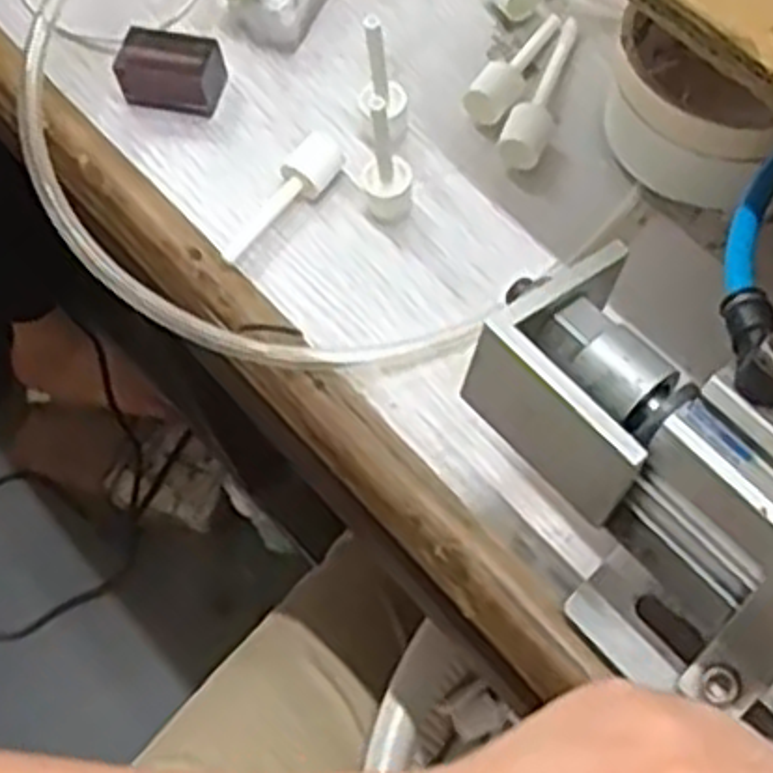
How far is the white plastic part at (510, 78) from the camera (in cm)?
48.0
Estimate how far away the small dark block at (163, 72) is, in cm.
47.9
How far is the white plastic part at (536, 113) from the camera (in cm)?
47.3
